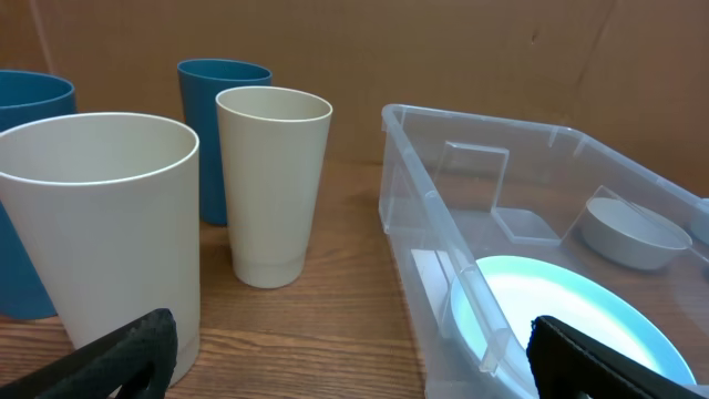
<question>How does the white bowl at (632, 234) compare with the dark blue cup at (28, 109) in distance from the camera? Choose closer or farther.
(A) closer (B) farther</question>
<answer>(B)</answer>
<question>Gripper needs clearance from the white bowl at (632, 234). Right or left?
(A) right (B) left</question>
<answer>(B)</answer>
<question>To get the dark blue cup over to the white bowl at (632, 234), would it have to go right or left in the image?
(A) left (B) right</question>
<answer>(B)</answer>
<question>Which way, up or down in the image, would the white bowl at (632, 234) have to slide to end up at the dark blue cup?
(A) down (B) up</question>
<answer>(B)</answer>
